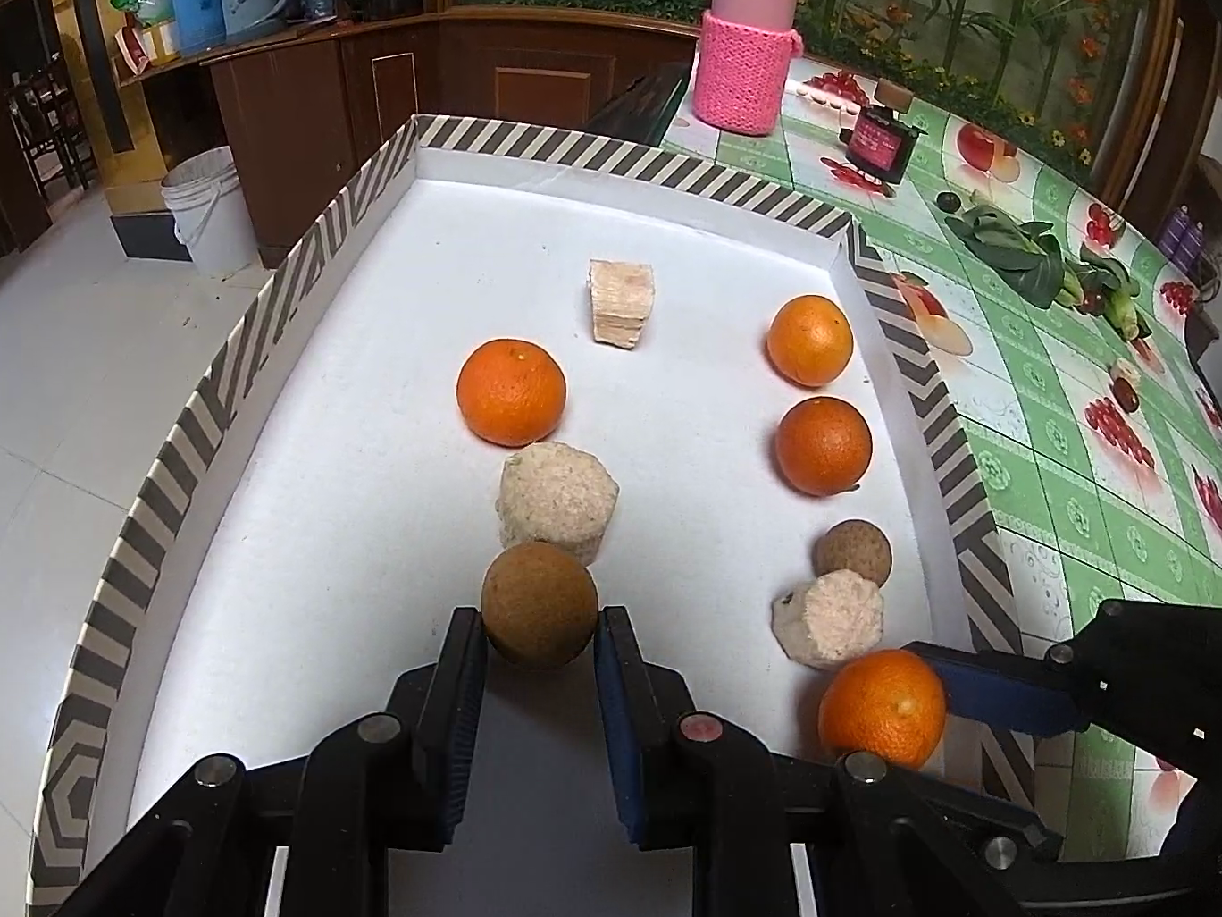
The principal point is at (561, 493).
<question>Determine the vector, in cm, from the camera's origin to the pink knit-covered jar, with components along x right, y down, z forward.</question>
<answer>(16.0, -31.7, 32.7)</answer>
